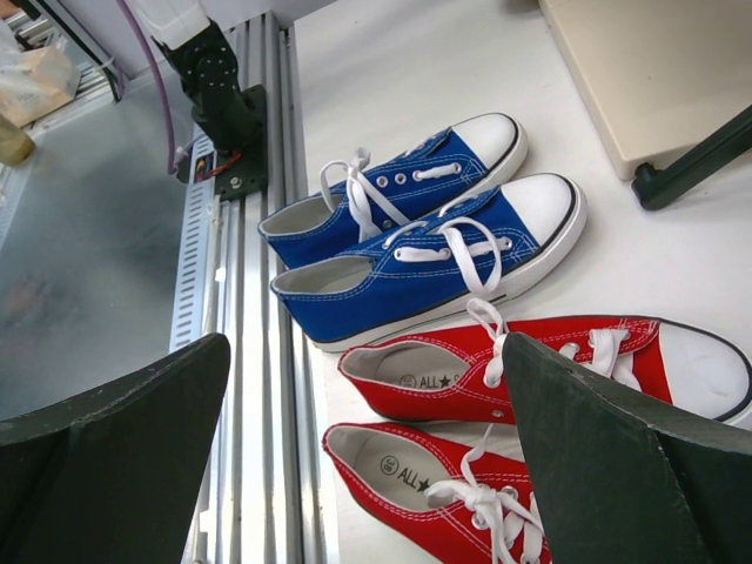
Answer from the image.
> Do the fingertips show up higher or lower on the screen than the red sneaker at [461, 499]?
higher
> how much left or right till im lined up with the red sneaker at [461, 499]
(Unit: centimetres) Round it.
right by 5
